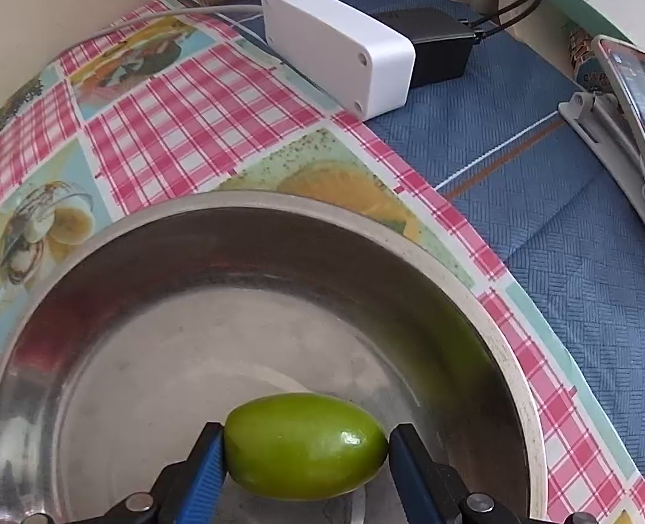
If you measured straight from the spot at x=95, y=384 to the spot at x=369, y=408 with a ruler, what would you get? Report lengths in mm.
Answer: 126 millimeters
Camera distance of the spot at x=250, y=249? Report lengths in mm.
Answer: 150 millimeters
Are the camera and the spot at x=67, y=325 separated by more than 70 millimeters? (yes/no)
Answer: yes
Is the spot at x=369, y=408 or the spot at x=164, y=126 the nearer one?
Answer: the spot at x=369, y=408
